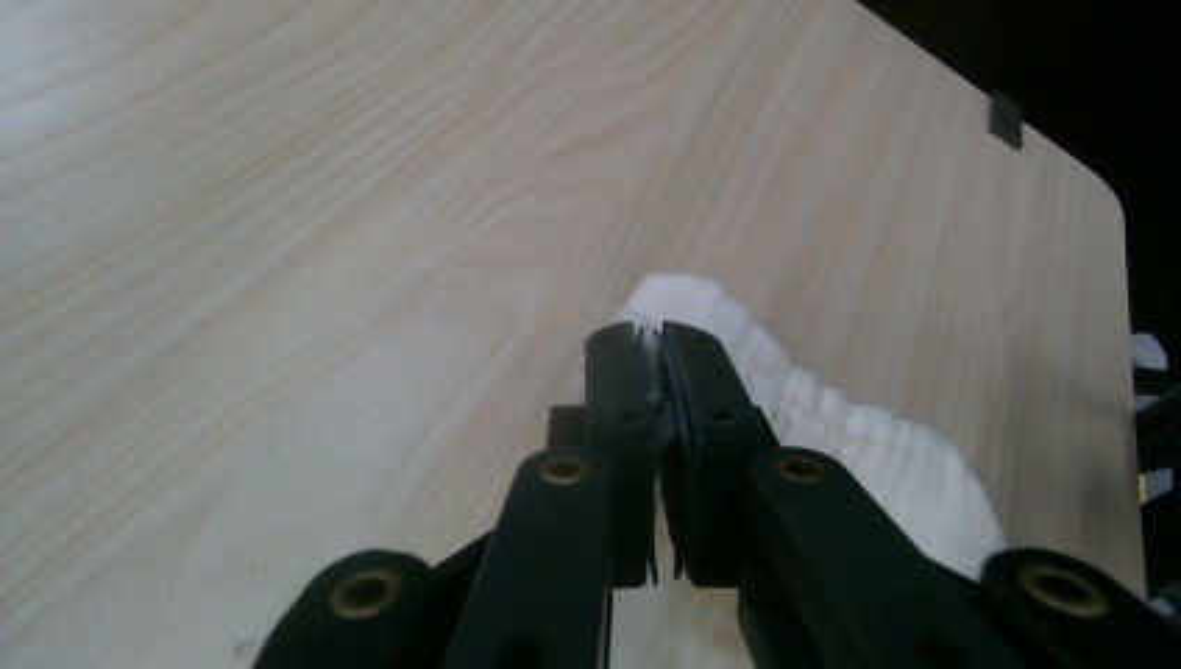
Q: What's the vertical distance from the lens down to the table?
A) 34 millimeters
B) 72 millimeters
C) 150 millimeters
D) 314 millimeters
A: C) 150 millimeters
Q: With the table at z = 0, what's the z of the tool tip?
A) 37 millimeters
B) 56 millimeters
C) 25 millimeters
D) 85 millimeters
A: B) 56 millimeters
